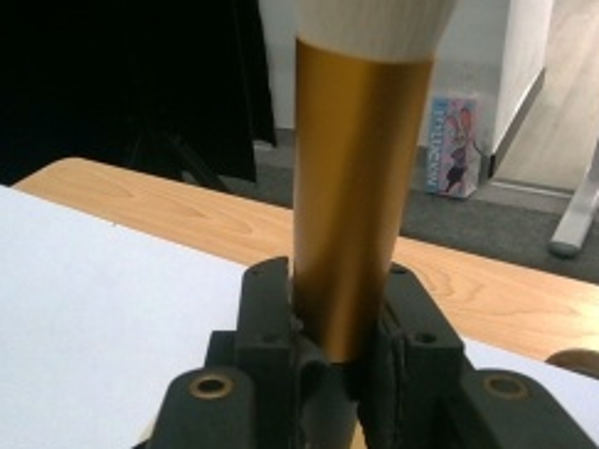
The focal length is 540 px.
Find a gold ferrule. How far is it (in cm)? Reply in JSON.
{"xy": [361, 94], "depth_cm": 6.0}
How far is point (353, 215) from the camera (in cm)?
7.2
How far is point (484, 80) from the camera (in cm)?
142.5
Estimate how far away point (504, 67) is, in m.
1.401
